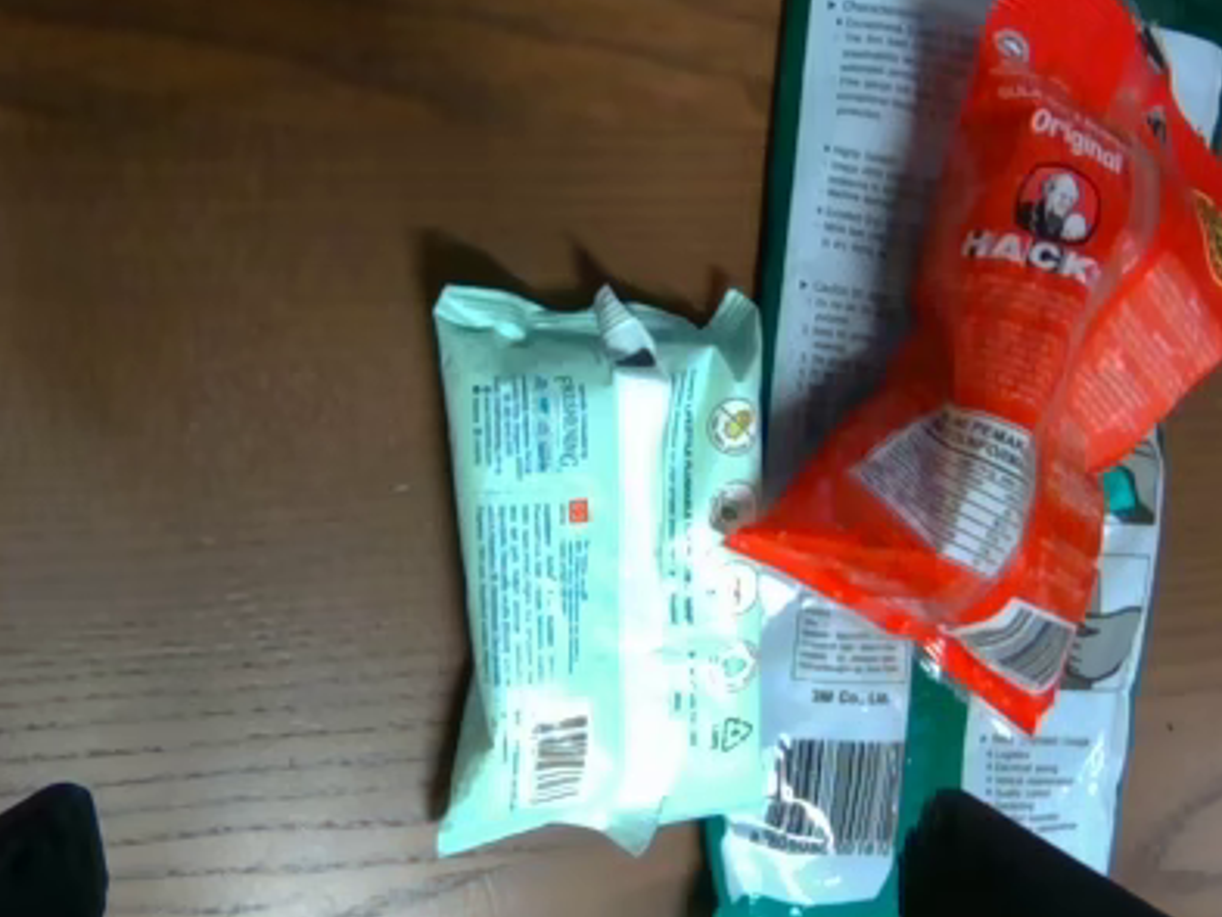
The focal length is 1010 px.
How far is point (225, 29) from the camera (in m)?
0.216
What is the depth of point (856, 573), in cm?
22.3
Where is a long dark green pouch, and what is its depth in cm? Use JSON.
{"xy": [878, 738], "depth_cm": 26.4}
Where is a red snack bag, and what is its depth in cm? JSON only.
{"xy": [1105, 253], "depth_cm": 21.2}
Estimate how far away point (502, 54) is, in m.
0.234
